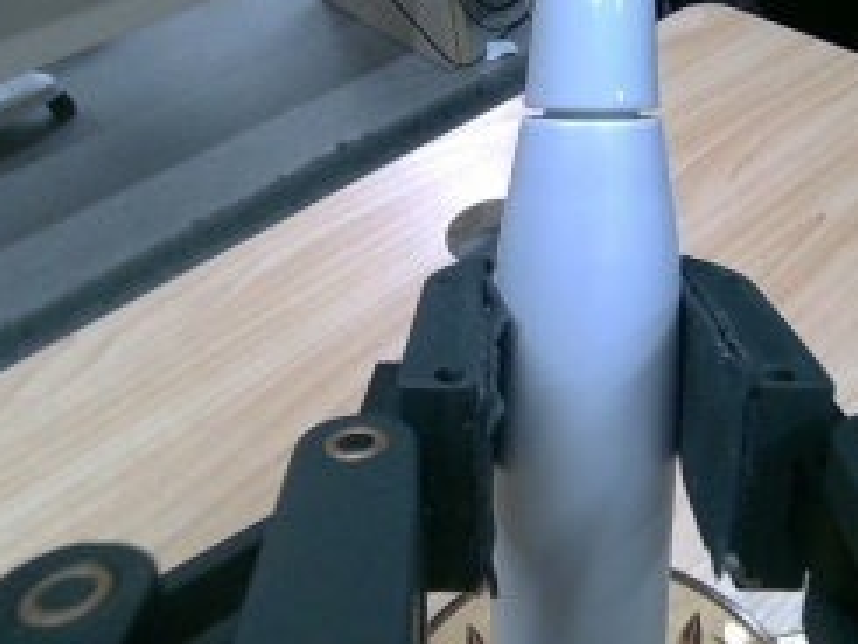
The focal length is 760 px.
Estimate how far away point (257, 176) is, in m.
1.394
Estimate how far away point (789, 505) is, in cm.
7.7
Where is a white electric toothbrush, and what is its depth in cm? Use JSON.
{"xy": [590, 243], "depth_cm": 8.9}
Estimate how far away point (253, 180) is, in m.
1.389
